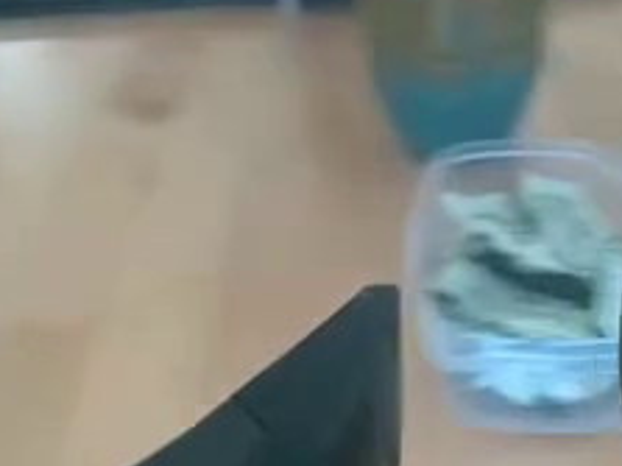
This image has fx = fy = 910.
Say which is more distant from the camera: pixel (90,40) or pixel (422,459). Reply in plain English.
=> Pixel (90,40) is further away.
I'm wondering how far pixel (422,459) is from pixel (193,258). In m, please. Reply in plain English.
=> About 0.165 meters, straight-line.
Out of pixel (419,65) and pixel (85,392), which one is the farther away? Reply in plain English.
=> Pixel (419,65) sits farther back.
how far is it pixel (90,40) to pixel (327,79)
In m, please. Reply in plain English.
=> Around 0.210 meters.
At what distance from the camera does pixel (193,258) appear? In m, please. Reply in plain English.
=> Depth: 0.431 meters.
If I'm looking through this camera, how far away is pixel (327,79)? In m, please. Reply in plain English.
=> Roughly 0.602 meters from the viewpoint.
